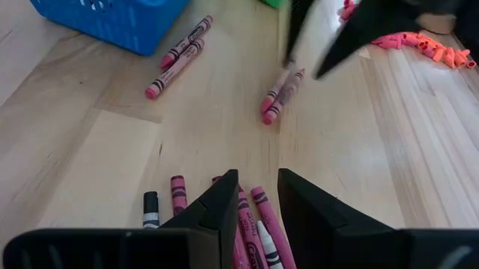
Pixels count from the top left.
If this photo were printed across a two-page spread, which page would the pink crayon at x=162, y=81 be on, left or right? Return JSON.

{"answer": "left"}

To drag the pink crayon away from the centre of the photo, which way should it be pulled, left or right? Return JSON.

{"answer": "left"}

Ignoring the half of the frame that the part of the blue basket at x=129, y=22 is in, which half remains to look at, right or left? Return JSON.

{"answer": "right"}

